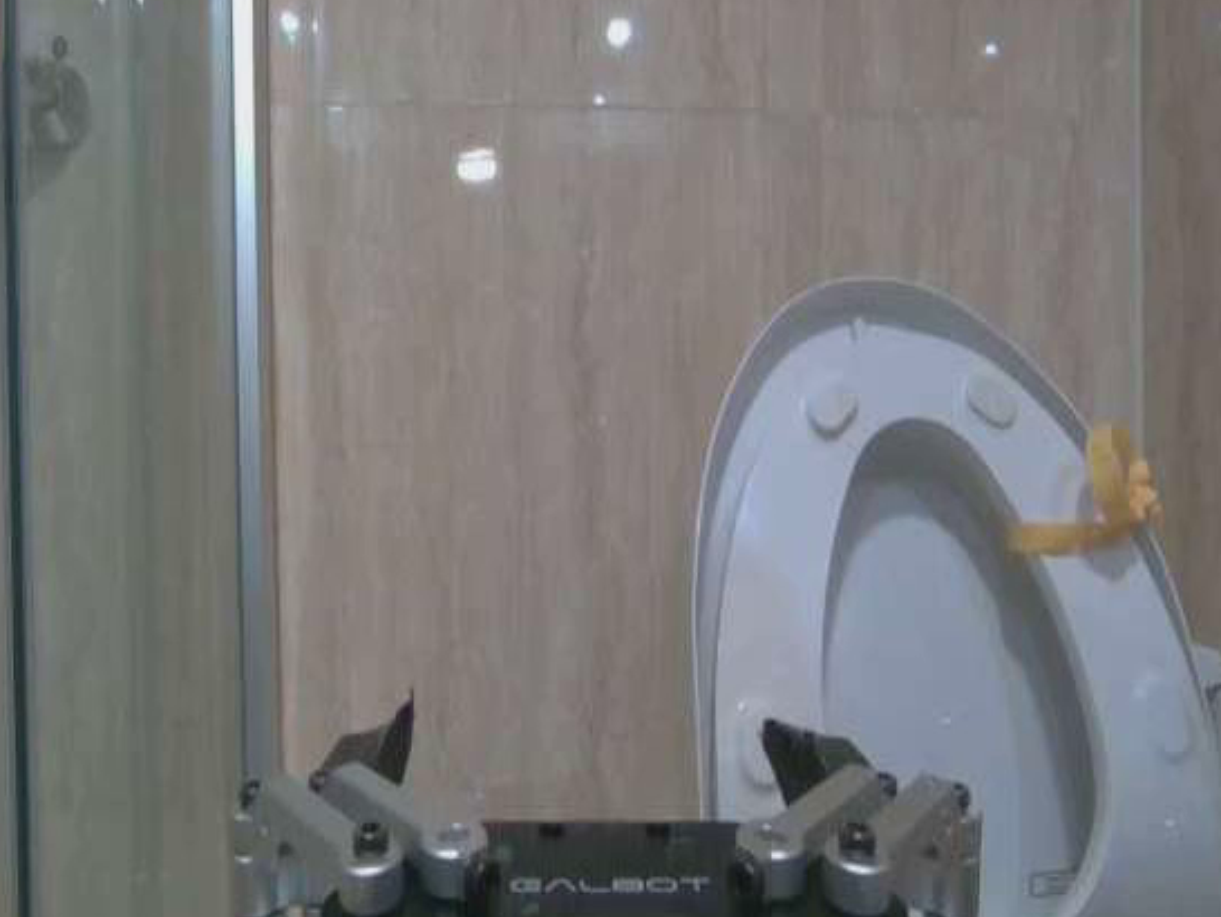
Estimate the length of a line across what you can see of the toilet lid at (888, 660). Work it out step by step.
True size ≈ 38.1 cm
Edges: (695, 675), (1186, 639)
Apparent size = √((1186 − 695)² + (675 − 639)²) = 492 px
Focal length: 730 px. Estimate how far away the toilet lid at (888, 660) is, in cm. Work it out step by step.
Distance = focal length × true size ÷ apparent size = 730 × 38.1 ÷ 492 = 56.5 cm
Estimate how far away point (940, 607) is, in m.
0.60
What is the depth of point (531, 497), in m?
0.82
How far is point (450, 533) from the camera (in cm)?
80.9
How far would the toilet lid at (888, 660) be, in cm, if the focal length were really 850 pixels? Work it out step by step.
Distance = focal length × true size ÷ apparent size = 850 × 38.1 ÷ 492 = 65.8 cm
